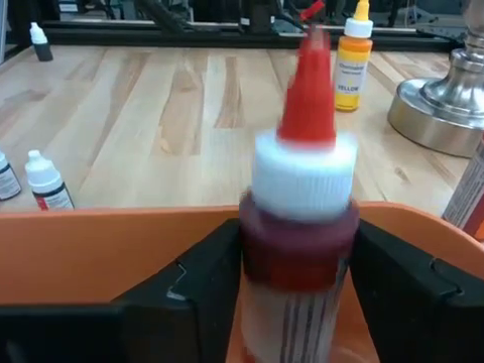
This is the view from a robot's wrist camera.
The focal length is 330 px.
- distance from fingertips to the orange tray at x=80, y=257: 3.0 inches.
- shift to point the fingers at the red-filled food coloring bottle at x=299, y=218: 0.1 inches to the left, then 0.7 inches up.
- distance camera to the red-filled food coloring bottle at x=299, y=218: 3.3 inches.
